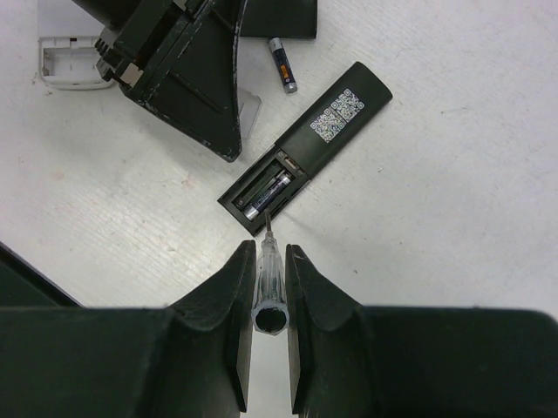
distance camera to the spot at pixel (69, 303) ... 261 mm
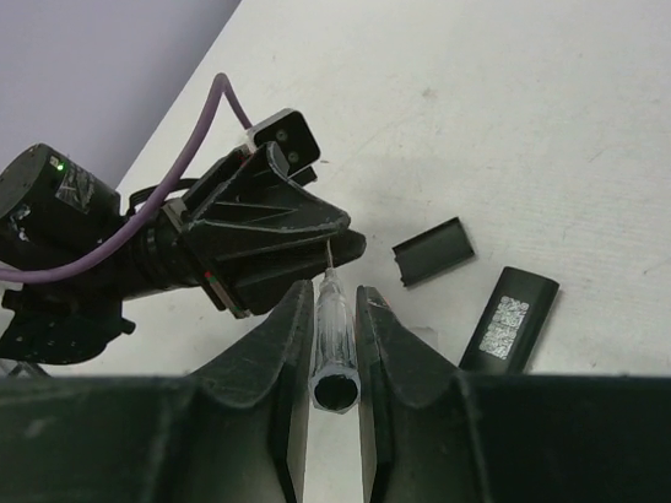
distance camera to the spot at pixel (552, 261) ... 334 mm
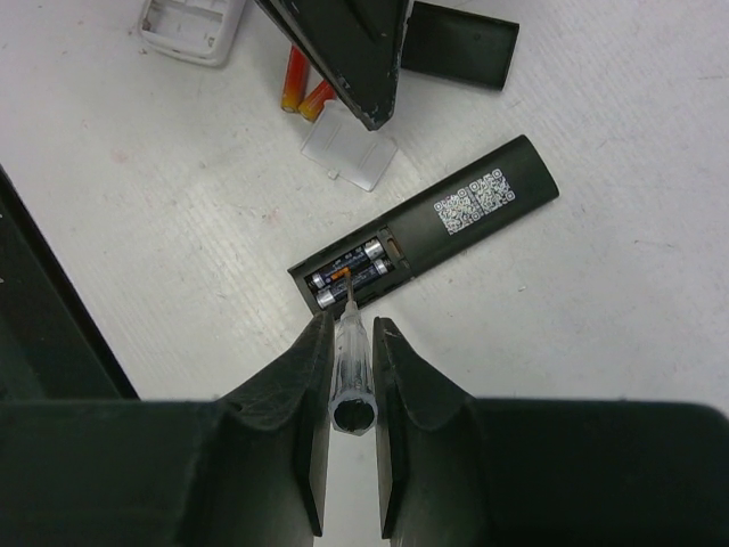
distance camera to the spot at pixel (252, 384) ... 89 mm
